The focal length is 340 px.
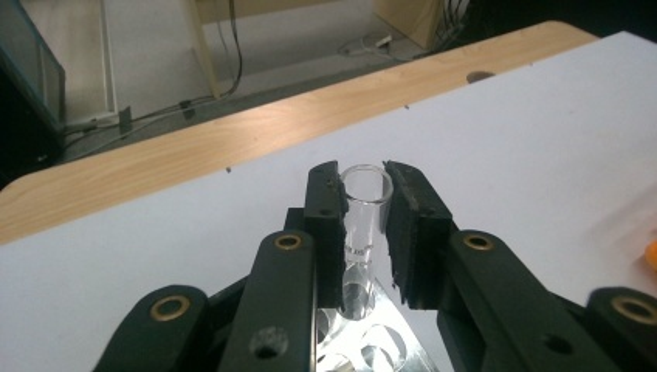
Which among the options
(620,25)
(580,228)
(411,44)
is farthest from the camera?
(411,44)

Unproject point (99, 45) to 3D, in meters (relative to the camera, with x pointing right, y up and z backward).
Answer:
(-1.329, 0.817, -1.940)

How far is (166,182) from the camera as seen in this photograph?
32.3 centimetres

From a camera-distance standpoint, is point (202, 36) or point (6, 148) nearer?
point (6, 148)

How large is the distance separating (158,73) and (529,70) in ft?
5.826

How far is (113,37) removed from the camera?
200.1 centimetres

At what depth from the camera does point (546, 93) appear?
1.265 feet

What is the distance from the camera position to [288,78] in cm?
164.2

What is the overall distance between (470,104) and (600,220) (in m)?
0.169

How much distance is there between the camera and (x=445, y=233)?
0.080 m

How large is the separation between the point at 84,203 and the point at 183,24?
2.218 metres

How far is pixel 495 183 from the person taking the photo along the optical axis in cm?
29.6

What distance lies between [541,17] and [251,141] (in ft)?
4.203

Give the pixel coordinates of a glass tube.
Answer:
[361,203]

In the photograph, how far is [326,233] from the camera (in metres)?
0.081

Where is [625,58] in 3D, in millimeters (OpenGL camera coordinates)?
(389, 168, -438)

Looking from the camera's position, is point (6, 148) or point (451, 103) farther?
point (6, 148)

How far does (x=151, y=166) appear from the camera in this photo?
0.338 metres
